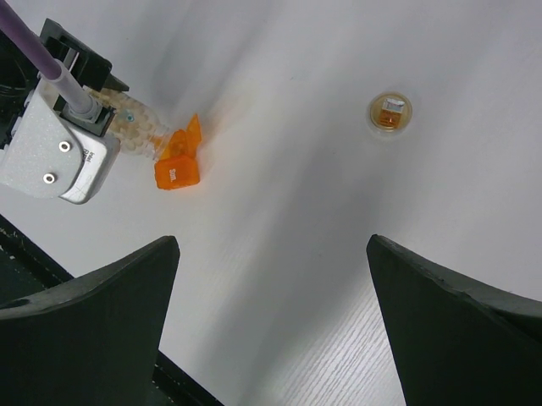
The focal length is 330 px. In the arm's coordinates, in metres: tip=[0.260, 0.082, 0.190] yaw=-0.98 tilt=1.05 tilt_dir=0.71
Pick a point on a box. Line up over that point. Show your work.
Box: at (176, 165)
Where the gripper would land: (311, 248)
Error right in the picture ≈ -0.132 m
Error up in the picture ≈ 0.085 m
Picture right, in the arm's axes = (cos(yaw), sin(yaw)) = (cos(-0.98), sin(-0.98)) = (0.557, -0.830)
Picture up, in the arm's axes = (-sin(yaw), cos(yaw)) = (0.830, 0.557)
Move = error right × picture right + error up × picture up = -0.132 × (0.557, -0.830) + 0.085 × (0.830, 0.557) = (-0.003, 0.157) m
New position = tip + move = (0.260, 0.082) + (-0.003, 0.157) = (0.257, 0.239) m
Length of the move = √((-0.003)² + 0.157²) = 0.157 m
Lined up before moving (within 0.02 m)? 0.157 ≥ 0.02, so no
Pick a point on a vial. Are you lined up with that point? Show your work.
Vial: at (135, 135)
Where the gripper would land: (311, 248)
Error right in the picture ≈ -0.157 m
Error up in the picture ≈ 0.105 m
Picture right, in the arm's axes = (cos(yaw), sin(yaw)) = (cos(-0.98), sin(-0.98)) = (0.557, -0.830)
Picture up, in the arm's axes = (-sin(yaw), cos(yaw)) = (0.830, 0.557)
Move = error right × picture right + error up × picture up = -0.157 × (0.557, -0.830) + 0.105 × (0.830, 0.557) = (0.000, 0.189) m
New position = tip + move = (0.260, 0.082) + (0.000, 0.189) = (0.260, 0.271) m
Length of the move = √(0.000² + 0.189²) = 0.189 m
Lined up (within 0.02 m)? 0.189 ≥ 0.02, so no
